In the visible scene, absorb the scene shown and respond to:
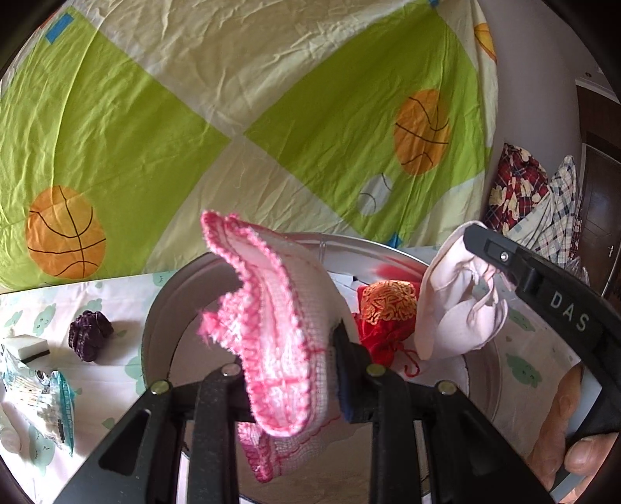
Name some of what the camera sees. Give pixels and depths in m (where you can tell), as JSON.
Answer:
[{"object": "white block", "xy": [28, 346]}, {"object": "pink-edged woven cloth", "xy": [271, 311], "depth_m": 0.090}, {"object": "round metal basin", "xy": [155, 319], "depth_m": 0.137}, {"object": "plastic packet", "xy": [42, 404]}]

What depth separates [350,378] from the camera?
76mm

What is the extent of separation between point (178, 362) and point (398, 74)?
463mm

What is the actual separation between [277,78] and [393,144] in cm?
20.3

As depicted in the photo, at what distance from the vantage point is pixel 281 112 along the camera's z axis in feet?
0.810

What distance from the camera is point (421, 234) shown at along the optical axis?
441 millimetres

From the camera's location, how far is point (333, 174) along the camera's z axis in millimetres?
328

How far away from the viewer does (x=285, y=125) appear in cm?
26.2

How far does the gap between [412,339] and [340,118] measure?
0.286m

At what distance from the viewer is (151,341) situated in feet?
0.400

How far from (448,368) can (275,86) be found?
336mm

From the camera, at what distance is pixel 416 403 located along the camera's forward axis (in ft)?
0.215

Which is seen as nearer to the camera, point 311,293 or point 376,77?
point 311,293

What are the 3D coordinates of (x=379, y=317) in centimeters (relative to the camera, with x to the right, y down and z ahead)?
(6.2, 5.8, 20.1)

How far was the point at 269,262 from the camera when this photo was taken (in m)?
0.099

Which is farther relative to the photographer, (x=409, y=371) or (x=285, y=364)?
(x=409, y=371)

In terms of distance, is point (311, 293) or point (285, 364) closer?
point (285, 364)

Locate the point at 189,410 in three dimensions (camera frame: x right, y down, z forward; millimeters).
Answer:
(-43, 55, 62)
